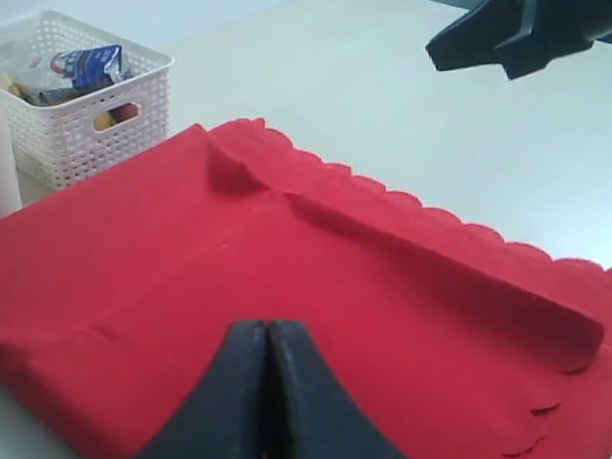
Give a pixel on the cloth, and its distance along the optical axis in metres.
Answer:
282,278, 0.472 metres
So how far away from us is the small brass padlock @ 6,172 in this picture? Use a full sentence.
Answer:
I can't spot any small brass padlock.
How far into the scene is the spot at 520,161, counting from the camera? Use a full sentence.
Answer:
The image puts the spot at 520,161 at a depth of 0.635 metres.
